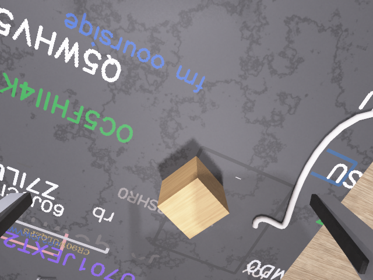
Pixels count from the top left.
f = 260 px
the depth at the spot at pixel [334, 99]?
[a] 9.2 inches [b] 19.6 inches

a

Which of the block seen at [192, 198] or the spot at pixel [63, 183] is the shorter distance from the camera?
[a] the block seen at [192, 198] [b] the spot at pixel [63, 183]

a

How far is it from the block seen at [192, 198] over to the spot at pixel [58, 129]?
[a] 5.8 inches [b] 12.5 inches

a

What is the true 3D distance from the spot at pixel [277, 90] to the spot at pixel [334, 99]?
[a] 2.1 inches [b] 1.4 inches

a

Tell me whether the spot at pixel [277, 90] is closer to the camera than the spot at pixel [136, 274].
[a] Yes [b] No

a

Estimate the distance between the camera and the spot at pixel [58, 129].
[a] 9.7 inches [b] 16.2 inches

a

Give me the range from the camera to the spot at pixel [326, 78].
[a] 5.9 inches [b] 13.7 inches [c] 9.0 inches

c

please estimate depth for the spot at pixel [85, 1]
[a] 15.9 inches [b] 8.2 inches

b

